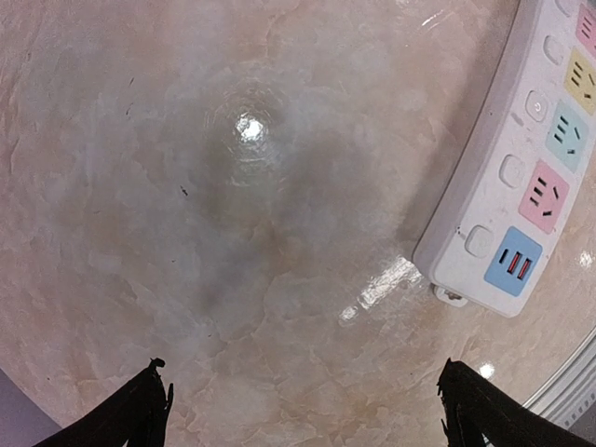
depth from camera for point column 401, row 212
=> I'd say 18.2 cm.
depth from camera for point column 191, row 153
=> I'd say 17.1 cm.
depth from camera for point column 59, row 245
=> I'd say 17.9 cm.
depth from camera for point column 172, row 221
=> I'd say 17.9 cm.
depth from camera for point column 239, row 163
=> I'd say 17.3 cm.
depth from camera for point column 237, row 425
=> I'd say 21.3 cm.
